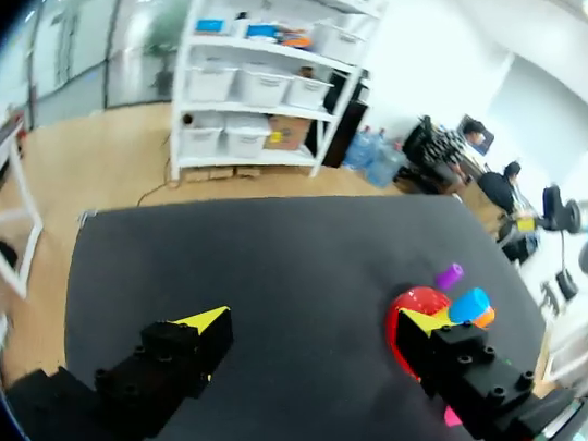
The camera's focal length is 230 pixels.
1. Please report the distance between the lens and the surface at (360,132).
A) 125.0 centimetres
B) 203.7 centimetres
B)
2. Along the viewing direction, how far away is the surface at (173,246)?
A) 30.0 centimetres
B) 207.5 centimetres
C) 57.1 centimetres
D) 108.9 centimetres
A)
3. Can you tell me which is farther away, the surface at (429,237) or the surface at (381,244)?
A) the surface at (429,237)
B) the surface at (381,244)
A)
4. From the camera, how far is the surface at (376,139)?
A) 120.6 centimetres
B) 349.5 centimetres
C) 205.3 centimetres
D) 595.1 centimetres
C)
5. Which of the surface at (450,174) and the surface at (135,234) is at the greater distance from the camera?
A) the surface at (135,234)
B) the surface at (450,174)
B)
